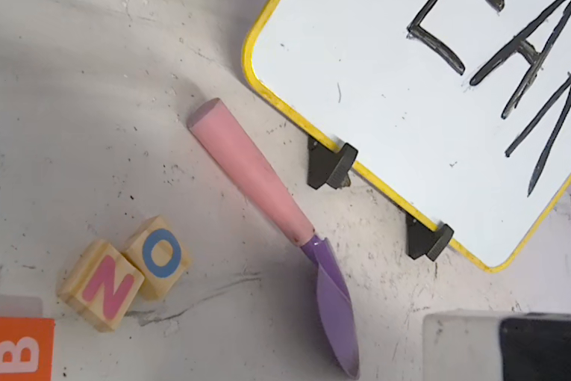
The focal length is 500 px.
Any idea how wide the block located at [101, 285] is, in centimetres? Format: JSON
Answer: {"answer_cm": 3.1}
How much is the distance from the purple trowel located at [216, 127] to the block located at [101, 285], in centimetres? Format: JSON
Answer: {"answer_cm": 11.3}
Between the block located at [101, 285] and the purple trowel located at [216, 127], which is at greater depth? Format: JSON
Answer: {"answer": "purple trowel"}
